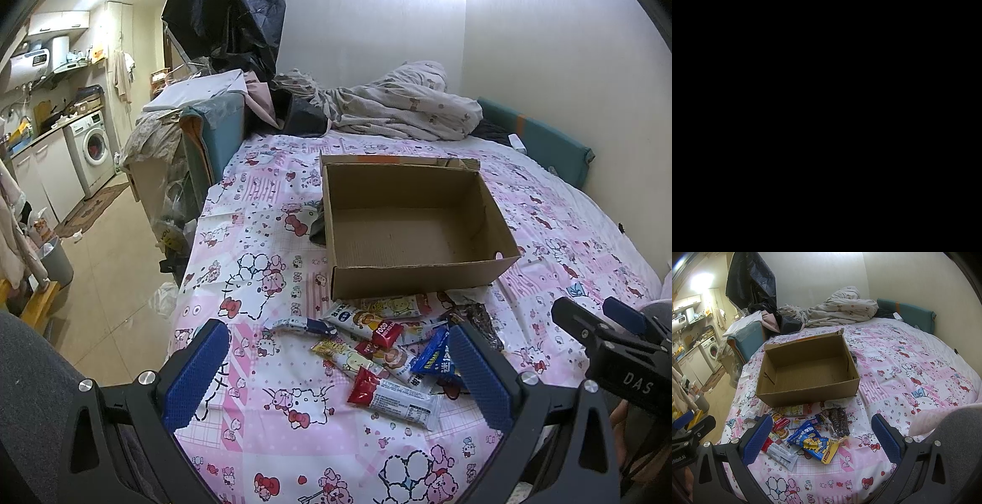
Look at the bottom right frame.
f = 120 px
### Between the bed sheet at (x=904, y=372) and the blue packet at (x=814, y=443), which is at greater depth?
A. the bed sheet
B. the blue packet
A

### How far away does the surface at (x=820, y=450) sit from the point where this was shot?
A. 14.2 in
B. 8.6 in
B

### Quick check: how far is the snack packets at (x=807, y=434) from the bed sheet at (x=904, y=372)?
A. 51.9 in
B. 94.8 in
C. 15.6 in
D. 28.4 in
C

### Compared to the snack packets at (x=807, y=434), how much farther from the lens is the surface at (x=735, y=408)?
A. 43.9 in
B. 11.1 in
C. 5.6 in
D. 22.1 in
C

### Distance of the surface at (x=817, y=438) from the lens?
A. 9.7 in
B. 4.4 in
A

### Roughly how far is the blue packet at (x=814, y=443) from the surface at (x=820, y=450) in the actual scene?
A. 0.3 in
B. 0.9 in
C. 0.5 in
B

